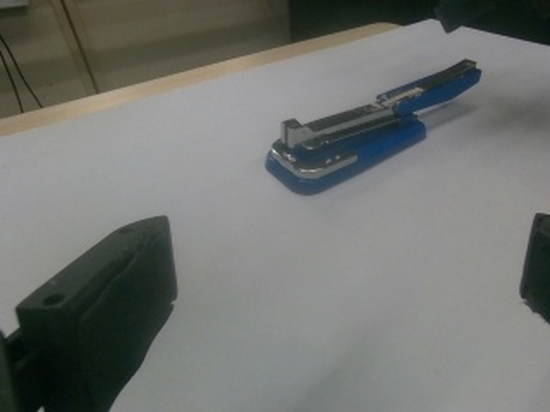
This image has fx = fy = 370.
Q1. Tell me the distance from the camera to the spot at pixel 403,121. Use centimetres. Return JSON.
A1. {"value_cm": 29.5}

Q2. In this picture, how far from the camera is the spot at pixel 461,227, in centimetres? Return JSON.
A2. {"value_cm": 22.1}

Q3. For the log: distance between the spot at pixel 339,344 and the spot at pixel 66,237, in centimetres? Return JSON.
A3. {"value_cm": 17.6}

